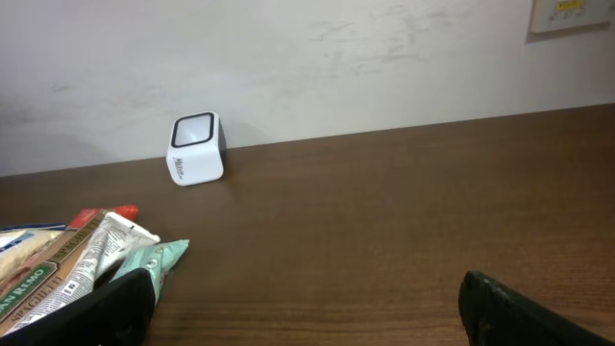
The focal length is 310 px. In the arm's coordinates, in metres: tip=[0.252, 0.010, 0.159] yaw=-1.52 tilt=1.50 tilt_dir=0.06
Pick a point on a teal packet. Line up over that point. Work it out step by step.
Teal packet: pixel (155, 258)
Where the gripper would land: below the picture
Offset right in the picture ≈ -0.180 m
Offset up in the picture ≈ 0.174 m
Picture right, in the arm's axes = (cos(yaw), sin(yaw)) = (cos(-1.52), sin(-1.52)) = (0.051, -0.999)
Picture up, in the arm's axes = (-sin(yaw), cos(yaw)) = (0.999, 0.051)
Move = offset right × picture right + offset up × picture up = -0.180 × (0.051, -0.999) + 0.174 × (0.999, 0.051) = (0.165, 0.189) m
Goal = tip + move = (0.252, 0.010) + (0.165, 0.189) = (0.417, 0.199) m
Length of the move = √(0.165² + 0.189²) = 0.251 m
Lined up already (within 0.02 m)? 0.251 ≥ 0.02, so no
